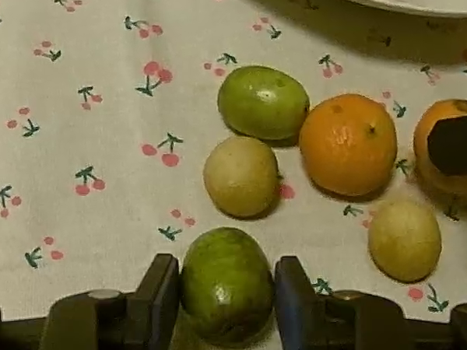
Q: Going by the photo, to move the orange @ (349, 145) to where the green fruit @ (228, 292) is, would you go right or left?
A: left
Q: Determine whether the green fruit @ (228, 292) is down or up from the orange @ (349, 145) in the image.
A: down
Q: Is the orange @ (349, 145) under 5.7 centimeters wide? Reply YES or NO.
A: YES
